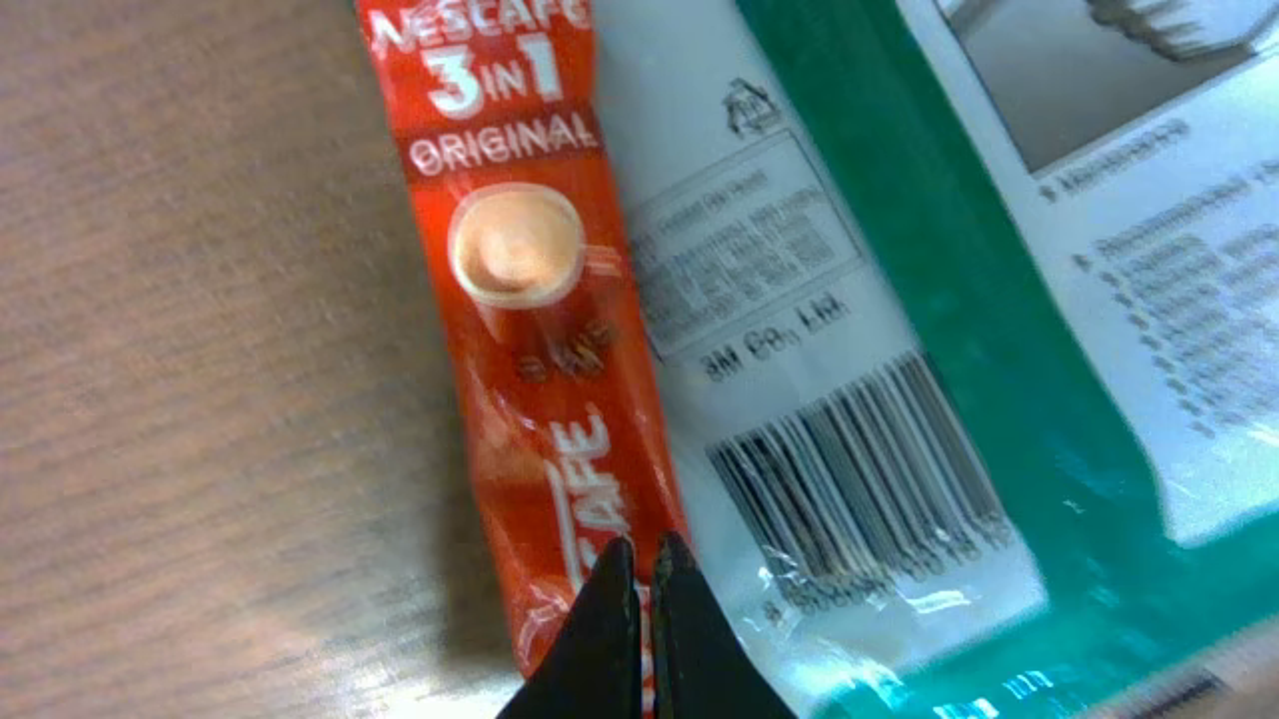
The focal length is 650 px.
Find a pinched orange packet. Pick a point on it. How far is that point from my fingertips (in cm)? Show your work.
Where the fingertips would meet: at (632, 594), depth: about 9.5 cm
Pinched orange packet: at (482, 60), depth: about 8.8 cm
Forward = object depth - fingertip depth = 8.8 - 9.5 = -0.7 cm
Right of the fingertips: about -2.0 cm
Down from the fingertips: about -7.5 cm
Total distance = sqrt(forward^2 + right^2 + down^2) = sqrt((-0.7)^2 + (-2.0)^2 + (-7.5)^2) = 7.8 cm
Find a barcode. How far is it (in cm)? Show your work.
Position in the image: (854, 478)
Edge pixels: (758, 543), (970, 444)
Size in pixels = sqrt((970 - 758)^2 + (543 - 444)^2) = 234 px
Real size: about 3.4 cm
Depth = focal length * real size / size in pixels = 650 * 3.4 / 234 = 9.4 cm
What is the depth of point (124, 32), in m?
0.109
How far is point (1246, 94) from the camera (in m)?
0.095
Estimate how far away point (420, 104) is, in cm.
8.9
